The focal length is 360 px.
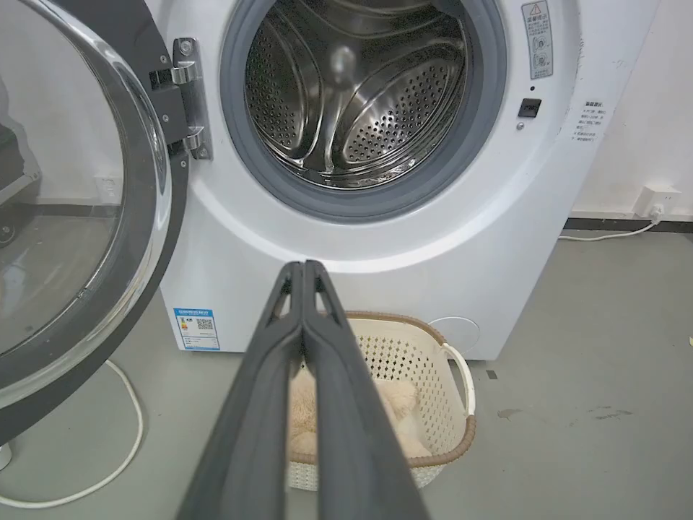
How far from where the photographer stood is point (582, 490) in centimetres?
54.9

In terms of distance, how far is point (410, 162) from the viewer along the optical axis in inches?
20.69

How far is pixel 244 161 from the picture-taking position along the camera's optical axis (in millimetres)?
457

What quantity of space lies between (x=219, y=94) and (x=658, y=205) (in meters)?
1.295

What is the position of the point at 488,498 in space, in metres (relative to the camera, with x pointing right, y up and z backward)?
(0.207, -0.350, -0.531)

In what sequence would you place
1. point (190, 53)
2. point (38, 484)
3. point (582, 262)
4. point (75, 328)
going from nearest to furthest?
point (75, 328) < point (190, 53) < point (38, 484) < point (582, 262)

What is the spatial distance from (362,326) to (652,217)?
3.545 ft

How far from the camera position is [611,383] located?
2.343 feet

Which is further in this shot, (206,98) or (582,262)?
(582,262)

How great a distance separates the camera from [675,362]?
2.505 ft

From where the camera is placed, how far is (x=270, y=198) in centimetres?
49.3

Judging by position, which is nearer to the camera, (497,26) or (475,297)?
(497,26)

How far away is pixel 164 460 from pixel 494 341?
588 mm

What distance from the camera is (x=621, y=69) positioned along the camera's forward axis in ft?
1.308

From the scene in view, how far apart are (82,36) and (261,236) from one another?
0.335 metres

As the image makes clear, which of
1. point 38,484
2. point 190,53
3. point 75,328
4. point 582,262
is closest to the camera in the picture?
point 75,328

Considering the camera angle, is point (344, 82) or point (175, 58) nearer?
point (175, 58)

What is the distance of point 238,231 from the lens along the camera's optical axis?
0.504 m

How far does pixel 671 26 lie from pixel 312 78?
0.887 metres

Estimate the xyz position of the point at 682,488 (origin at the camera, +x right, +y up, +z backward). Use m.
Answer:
(0.522, -0.355, -0.559)

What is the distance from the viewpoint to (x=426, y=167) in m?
0.499

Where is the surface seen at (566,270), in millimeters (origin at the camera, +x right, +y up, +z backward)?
(596, -29, -1003)

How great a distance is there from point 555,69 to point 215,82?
0.396 meters
